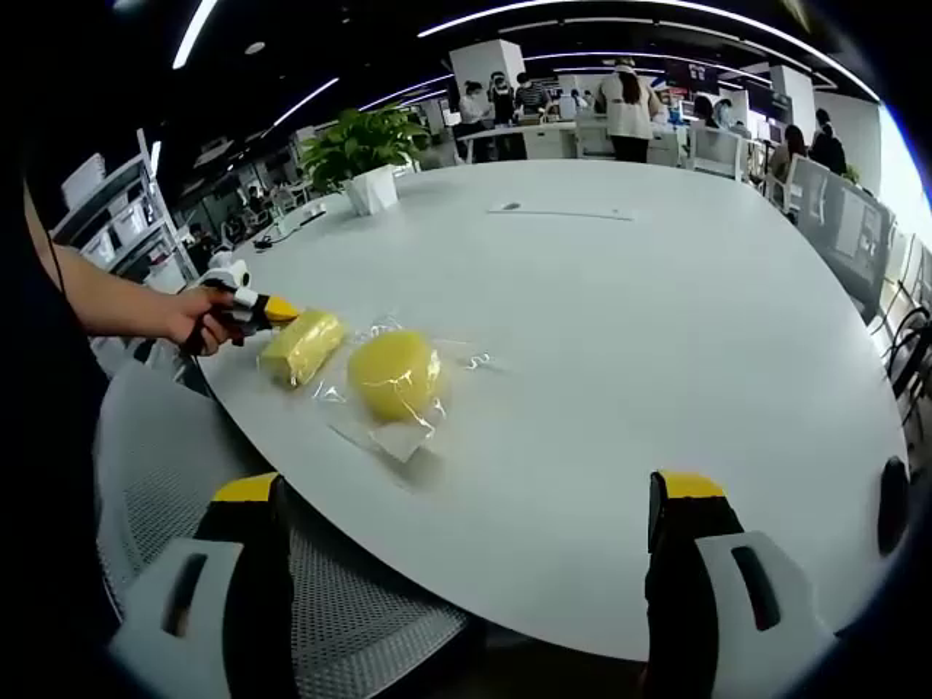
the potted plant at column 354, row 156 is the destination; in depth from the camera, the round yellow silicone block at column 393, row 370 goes farther
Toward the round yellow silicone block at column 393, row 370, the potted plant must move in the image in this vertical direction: down.
